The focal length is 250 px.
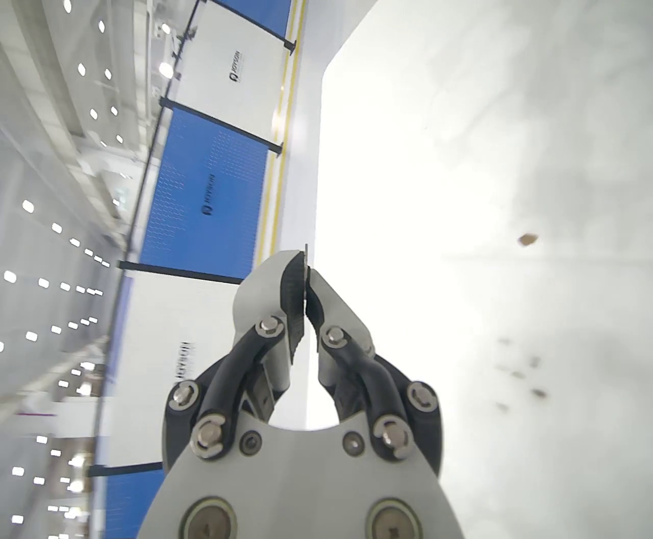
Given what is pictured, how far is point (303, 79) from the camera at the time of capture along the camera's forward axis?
238.3 cm

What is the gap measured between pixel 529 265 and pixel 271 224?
2.302 meters

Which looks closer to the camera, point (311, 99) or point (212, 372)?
point (212, 372)

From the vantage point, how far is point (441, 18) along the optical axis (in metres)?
0.320

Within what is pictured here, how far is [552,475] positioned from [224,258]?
220.1 cm

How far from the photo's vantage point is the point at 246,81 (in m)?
2.422

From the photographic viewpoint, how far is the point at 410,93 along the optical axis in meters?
0.354

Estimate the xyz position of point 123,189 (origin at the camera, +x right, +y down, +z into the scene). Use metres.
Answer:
(-2.467, -1.100, 3.144)

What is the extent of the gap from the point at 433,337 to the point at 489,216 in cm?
14.0

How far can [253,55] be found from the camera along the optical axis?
2494 mm

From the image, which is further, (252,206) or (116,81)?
(116,81)

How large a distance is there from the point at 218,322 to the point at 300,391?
3.019 feet

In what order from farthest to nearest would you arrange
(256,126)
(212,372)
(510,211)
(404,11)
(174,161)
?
(256,126)
(174,161)
(404,11)
(510,211)
(212,372)

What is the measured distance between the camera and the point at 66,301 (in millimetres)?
2888

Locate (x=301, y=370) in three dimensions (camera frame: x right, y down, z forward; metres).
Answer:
(-0.051, 0.661, 1.629)

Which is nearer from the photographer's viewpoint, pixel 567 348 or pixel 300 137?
pixel 567 348

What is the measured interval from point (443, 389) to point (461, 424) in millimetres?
35

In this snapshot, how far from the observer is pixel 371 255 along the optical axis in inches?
14.71

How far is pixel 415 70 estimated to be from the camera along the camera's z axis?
0.352 metres

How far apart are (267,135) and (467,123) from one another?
2.634m

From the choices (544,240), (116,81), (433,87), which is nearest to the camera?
(544,240)

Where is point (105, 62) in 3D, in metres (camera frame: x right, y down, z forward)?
(-2.830, -2.931, 3.055)

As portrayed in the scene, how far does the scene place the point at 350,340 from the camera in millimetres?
87
